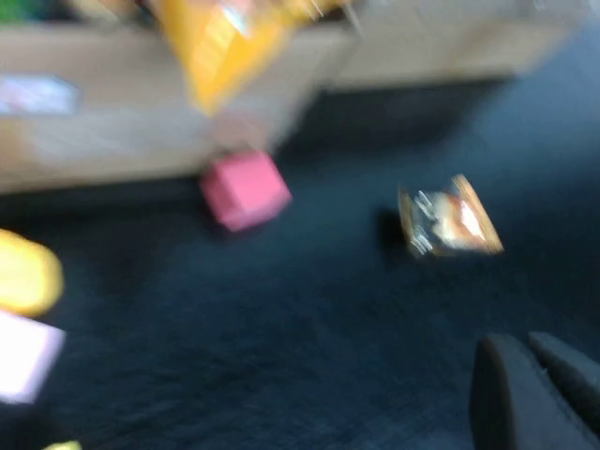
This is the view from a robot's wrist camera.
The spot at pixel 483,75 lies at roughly 0.566m from the camera.
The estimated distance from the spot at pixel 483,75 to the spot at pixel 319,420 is 0.382m.
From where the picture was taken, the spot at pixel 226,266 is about 0.394m away.
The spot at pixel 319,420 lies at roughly 0.368m from the camera.
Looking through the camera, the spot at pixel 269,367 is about 0.372m away.
